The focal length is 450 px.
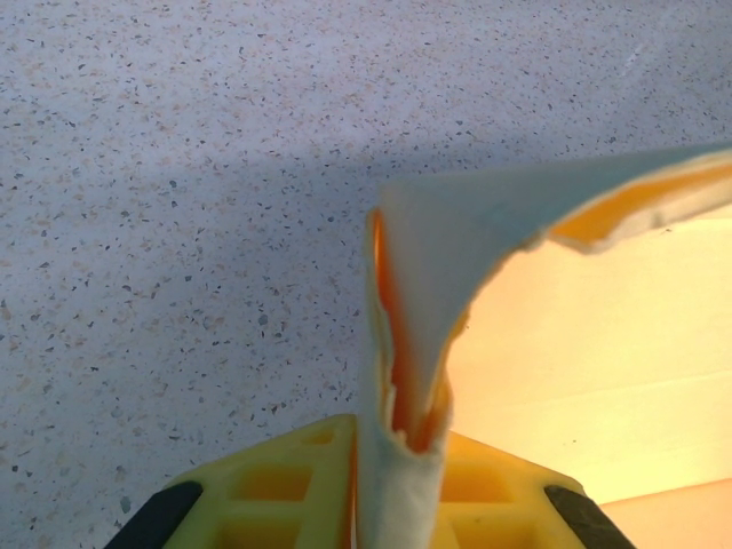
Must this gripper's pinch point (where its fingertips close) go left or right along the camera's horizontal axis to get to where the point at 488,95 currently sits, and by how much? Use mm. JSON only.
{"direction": "right", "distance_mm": 79}

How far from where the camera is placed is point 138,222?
20.8 cm

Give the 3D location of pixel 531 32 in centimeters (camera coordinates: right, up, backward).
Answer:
(12.3, 18.0, -32.8)

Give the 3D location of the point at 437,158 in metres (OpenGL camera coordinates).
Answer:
(0.042, 0.067, -0.259)

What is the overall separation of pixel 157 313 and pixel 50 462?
0.215 ft

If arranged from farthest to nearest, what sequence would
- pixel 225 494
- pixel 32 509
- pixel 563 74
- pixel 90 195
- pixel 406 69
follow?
pixel 563 74
pixel 406 69
pixel 90 195
pixel 32 509
pixel 225 494

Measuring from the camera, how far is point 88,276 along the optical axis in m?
0.193

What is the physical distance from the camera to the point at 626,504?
0.368ft

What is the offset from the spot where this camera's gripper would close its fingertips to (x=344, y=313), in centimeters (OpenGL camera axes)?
(-1.1, 1.6, -11.5)

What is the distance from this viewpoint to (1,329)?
17.8cm

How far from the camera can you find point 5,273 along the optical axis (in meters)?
0.187

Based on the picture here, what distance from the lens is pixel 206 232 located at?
0.697 ft

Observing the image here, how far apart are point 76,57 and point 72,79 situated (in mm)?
16

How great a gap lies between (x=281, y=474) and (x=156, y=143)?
209 mm

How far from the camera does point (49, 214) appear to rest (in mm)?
202

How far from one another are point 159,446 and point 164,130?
0.156 m

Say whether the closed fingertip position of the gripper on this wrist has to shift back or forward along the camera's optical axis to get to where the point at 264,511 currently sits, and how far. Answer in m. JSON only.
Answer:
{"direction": "back", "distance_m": 0.036}

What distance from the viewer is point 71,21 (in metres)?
0.251

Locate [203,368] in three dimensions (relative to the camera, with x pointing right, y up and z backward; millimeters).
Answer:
(-68, -40, -186)

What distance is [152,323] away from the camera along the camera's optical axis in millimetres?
190

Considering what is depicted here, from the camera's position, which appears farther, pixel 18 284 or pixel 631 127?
pixel 631 127

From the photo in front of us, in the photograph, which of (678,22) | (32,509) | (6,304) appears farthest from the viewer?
(678,22)

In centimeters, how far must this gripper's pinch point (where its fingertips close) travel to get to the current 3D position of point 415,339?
5.0

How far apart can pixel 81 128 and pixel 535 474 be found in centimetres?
25.4

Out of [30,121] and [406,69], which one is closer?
[30,121]

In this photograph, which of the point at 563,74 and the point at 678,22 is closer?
the point at 563,74

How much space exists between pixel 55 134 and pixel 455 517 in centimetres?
25.3
